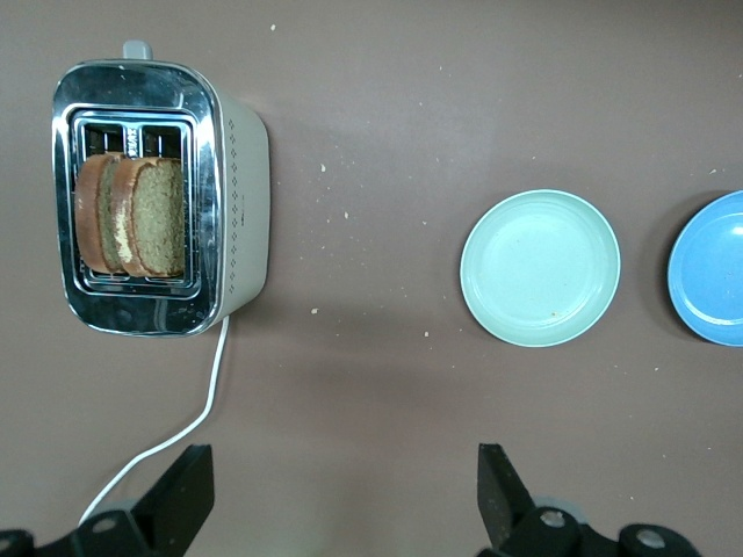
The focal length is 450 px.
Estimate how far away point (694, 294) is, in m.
0.56
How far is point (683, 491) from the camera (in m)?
0.62
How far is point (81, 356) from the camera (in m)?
0.62
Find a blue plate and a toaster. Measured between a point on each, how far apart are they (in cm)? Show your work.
Blue plate: at (705, 266), depth ≈ 55.8 cm
Toaster: at (135, 105), depth ≈ 38.4 cm
Difference in the image plane ≈ 63.3 cm
Depth difference = 55.8 - 38.4 = 17.4 cm
Total distance = √(difference in the image plane² + depth difference²) = √(63.3² + 17.4²) = 65.6 cm
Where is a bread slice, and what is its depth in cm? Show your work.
Position in the image: (148, 185)
Opposite edges: (147, 158), (147, 276)
Span in pixels = 276 - 158 = 118 px
Physical span ≈ 10.1 cm
Distance from the camera = focal length × physical span / span in pixels = 450 × 10.1 / 118 = 38.5 cm
